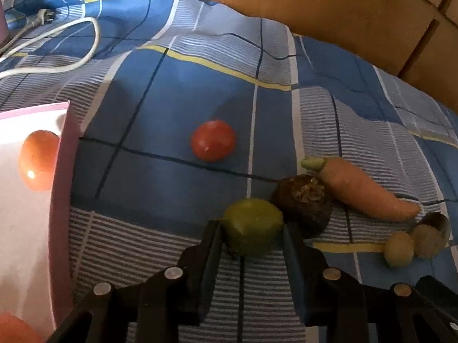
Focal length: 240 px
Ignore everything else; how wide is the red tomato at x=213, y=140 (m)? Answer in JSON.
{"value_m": 0.031}
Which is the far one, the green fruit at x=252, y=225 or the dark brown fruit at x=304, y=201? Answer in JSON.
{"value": "dark brown fruit"}
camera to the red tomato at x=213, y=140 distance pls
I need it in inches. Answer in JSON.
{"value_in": 6.0}
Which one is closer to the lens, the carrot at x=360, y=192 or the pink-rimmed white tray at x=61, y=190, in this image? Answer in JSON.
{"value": "pink-rimmed white tray"}
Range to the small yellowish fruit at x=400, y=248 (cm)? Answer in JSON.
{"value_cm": 13.8}
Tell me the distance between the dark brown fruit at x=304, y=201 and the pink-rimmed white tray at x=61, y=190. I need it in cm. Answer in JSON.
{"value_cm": 14.2}
